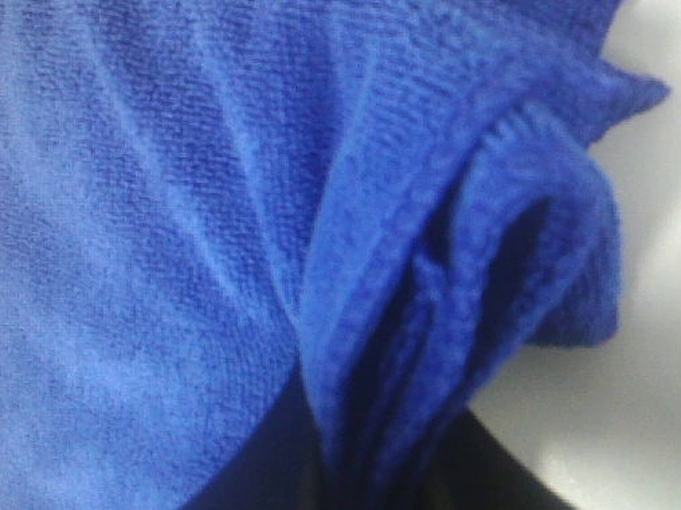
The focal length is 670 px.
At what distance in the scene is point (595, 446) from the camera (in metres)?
0.104

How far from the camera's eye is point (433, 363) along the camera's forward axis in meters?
0.090

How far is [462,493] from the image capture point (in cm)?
7.5

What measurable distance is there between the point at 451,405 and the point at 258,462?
0.026m

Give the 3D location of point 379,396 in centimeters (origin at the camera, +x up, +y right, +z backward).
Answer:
(-1.9, 0.5, -9.1)

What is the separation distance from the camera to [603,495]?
0.105m

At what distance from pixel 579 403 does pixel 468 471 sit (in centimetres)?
3.3

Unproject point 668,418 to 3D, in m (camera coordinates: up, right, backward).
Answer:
(-0.023, 0.047, -0.097)

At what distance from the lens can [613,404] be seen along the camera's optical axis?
0.333ft

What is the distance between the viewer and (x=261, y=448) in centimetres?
8.6

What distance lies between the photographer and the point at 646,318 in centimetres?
9.6

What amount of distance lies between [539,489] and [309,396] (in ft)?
0.113

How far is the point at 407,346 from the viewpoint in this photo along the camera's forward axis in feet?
0.298

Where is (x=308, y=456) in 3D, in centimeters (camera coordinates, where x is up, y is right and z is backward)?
(-2.5, -0.4, -8.4)

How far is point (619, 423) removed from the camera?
101 mm
